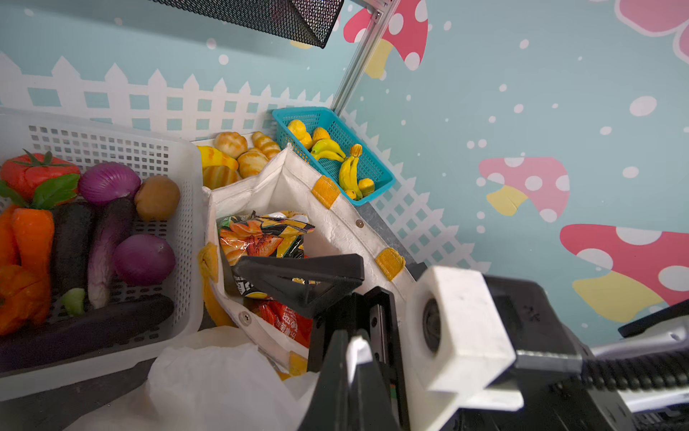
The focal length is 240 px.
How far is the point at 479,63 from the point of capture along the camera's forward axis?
569 mm

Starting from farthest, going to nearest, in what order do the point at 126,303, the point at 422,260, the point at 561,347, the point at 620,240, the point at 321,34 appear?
1. the point at 422,260
2. the point at 620,240
3. the point at 321,34
4. the point at 126,303
5. the point at 561,347

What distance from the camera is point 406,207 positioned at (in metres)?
0.779

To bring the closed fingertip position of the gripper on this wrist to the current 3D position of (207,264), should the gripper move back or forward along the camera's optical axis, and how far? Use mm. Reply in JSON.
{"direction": "forward", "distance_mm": 148}

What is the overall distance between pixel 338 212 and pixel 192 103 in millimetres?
441

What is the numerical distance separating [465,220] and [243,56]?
0.673m

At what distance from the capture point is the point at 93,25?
0.369 metres

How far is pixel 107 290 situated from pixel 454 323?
0.456 meters

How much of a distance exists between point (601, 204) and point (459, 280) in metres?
0.616

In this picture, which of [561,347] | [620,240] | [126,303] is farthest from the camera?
[620,240]

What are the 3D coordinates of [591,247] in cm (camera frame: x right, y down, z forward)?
(51.3, 7.9, 50.9)

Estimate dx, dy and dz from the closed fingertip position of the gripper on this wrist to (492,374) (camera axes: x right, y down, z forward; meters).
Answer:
(0.043, -0.005, -0.023)

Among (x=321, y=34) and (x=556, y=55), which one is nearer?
(x=321, y=34)

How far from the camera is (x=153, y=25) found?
0.413m

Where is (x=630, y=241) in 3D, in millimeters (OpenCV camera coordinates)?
(549, 61, 469)

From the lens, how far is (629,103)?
432mm

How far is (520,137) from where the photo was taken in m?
0.547

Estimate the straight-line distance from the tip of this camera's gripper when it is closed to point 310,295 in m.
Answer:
0.088

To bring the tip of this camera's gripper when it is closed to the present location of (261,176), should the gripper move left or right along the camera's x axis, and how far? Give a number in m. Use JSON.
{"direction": "left", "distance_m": 0.118}

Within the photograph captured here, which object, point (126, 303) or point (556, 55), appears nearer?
point (126, 303)

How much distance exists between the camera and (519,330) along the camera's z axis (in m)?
0.074

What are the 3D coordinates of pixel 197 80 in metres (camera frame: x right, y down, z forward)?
(-0.328, -0.257, 0.518)

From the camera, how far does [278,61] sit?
0.606 metres

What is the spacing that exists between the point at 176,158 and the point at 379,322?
0.487m

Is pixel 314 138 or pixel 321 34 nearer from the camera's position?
pixel 321 34

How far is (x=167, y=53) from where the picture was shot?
45.1 cm

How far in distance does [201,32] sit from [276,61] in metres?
0.175
